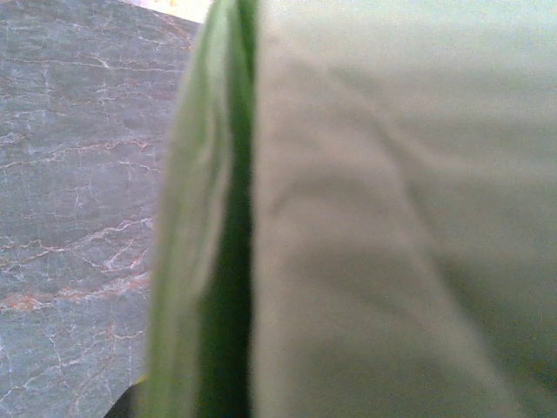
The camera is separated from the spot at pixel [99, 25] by 12.5 in.
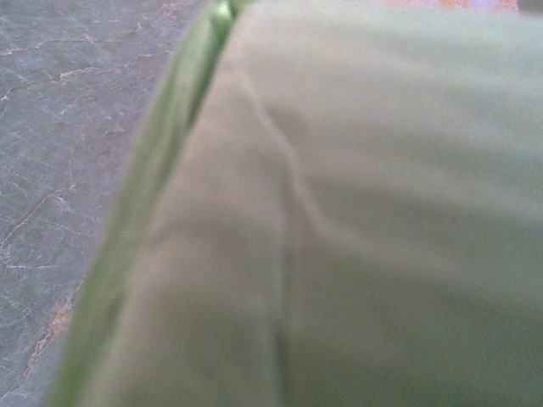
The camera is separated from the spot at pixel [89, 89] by 11.6 in.
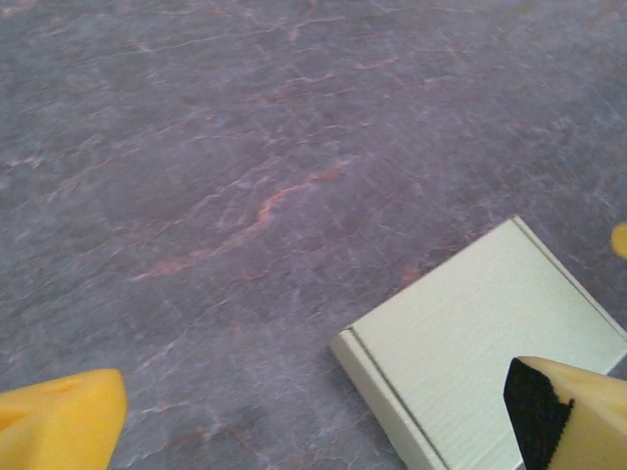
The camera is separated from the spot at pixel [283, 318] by 9.6 in.
